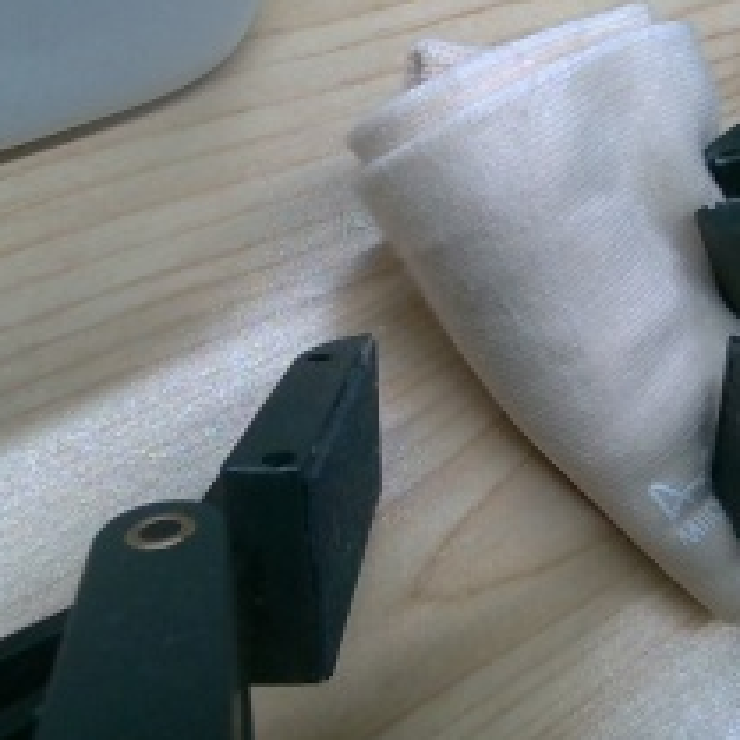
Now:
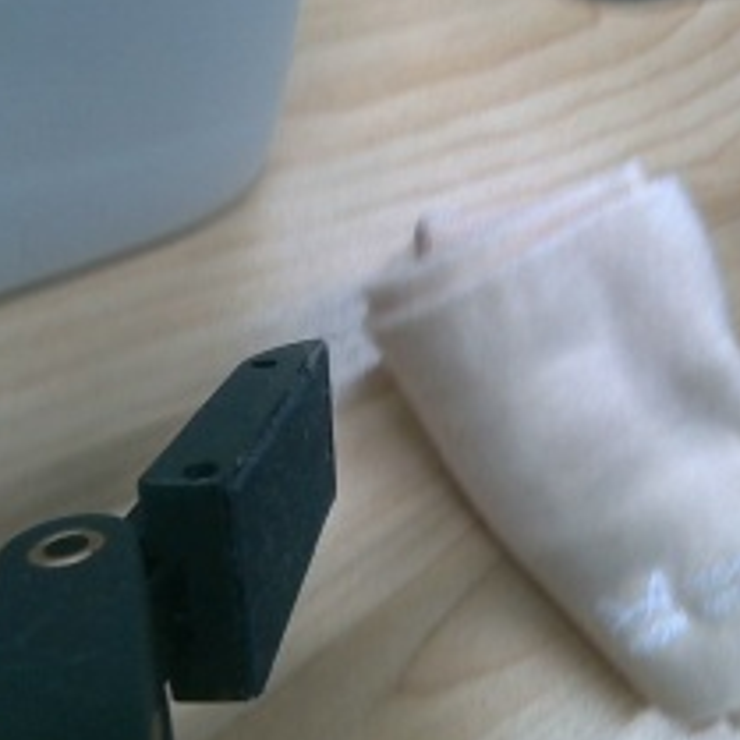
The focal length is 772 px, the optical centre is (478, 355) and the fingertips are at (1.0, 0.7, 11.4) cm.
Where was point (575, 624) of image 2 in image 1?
[619, 529]
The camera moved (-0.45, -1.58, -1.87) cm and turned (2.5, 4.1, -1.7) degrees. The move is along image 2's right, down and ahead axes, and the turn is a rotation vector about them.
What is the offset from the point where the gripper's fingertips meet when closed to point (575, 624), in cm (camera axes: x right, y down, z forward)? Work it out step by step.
In image 1: (619, 529)
Lens distortion: small
Corrected for the turn = (619, 529) rotated by (-2.5, -4.1, 1.7) degrees = (558, 566)
Shift in y = 566 - 624 = -58 px
Pixels from centre = 566 - 355 = 211 px
Depth = (focal length * move down - pixels from centre * move ahead) / shift = (772 * (-1.58) - 211 * (-1.87)) / (-58) = (-1219.76 - (-394.57)) / (-58) = -825.19 / (-58) = 14.2 cm
Right of the camera = (x - centre x) * depth / focal length = (575 - 478) * 14.2 / 772 = 1.8 cm
Down from the camera = (y - centre y) * depth / focal length = (624 - 355) * 14.2 / 772 = 4.9 cm
From the fingertips = (right, down, depth) - fingertips = (1.8, 4.9, 14.2) - (1.0, 0.7, 11.4) = (0.8, 4.2, 2.8) cm
Between the fingers? no
